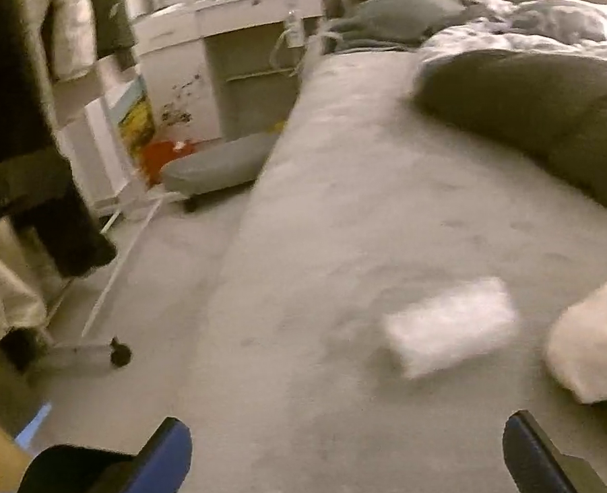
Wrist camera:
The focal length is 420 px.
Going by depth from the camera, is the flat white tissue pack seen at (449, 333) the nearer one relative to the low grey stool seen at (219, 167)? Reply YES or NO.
YES

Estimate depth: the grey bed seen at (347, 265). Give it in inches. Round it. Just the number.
10

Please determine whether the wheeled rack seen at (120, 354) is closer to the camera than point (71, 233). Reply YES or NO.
NO

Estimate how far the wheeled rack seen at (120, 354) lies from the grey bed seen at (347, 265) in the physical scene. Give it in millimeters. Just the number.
724

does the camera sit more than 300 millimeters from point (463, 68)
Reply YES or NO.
YES

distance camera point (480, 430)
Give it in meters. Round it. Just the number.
0.15

